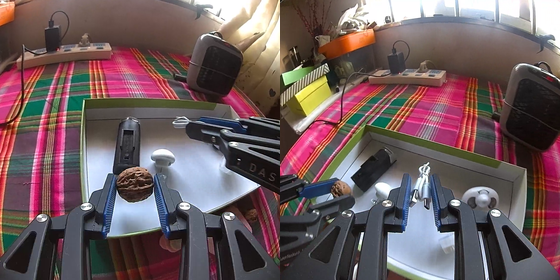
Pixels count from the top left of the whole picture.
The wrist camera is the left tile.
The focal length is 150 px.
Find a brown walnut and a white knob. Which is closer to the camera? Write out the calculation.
Brown walnut: pixel (135, 184), depth ≈ 10.9 cm
White knob: pixel (163, 157), depth ≈ 14.7 cm
Compare the depths: 10.9 < 14.7
Answer: brown walnut
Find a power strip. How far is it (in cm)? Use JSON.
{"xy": [66, 54], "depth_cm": 29.4}
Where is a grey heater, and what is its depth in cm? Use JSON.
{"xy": [214, 66], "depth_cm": 24.5}
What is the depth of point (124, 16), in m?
0.376
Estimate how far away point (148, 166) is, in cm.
16.3
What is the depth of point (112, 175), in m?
0.113
